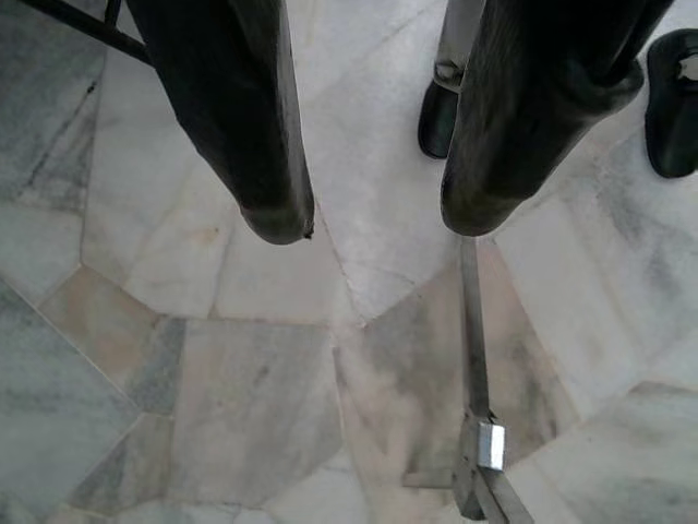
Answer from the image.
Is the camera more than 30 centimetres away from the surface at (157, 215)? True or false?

true

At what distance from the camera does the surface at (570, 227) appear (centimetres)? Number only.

60.9

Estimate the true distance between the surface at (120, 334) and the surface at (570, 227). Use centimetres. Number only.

68.3

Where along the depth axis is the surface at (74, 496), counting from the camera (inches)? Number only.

27.2

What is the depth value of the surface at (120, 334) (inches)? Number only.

26.2

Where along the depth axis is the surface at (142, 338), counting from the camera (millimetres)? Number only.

665

